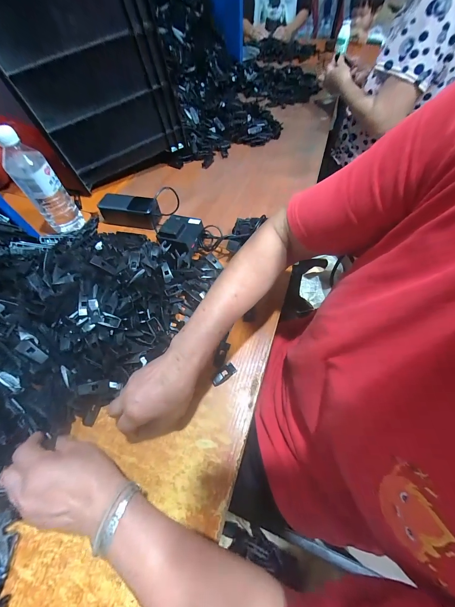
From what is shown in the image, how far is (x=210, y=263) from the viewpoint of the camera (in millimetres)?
482

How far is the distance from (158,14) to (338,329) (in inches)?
55.72

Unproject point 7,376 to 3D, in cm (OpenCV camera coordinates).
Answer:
(-29.6, 9.7, 32.5)

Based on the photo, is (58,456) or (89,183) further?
(89,183)

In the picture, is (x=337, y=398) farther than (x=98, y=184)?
No

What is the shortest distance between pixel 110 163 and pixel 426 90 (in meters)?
0.828

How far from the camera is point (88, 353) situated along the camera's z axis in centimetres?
37.2

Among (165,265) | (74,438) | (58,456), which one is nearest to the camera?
(58,456)

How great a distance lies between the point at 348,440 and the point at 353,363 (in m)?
0.081

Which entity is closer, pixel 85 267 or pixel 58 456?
pixel 58 456

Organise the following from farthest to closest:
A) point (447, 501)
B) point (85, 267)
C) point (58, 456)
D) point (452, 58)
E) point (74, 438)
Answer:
point (452, 58)
point (85, 267)
point (74, 438)
point (58, 456)
point (447, 501)

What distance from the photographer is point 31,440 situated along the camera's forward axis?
0.287 metres

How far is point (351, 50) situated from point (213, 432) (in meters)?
2.190

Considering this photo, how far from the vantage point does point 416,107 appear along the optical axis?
635 millimetres

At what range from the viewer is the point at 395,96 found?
615 millimetres

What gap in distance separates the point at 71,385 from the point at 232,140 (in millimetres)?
772

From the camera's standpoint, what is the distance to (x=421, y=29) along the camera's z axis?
518 millimetres

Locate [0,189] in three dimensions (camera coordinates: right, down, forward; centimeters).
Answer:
(-61.4, -31.0, 62.8)

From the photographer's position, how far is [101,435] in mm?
354

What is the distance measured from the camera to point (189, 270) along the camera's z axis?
17.96 inches

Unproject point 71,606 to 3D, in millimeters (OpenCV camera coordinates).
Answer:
(-168, 326, 273)

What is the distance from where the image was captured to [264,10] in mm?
1755

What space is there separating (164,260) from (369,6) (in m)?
2.086
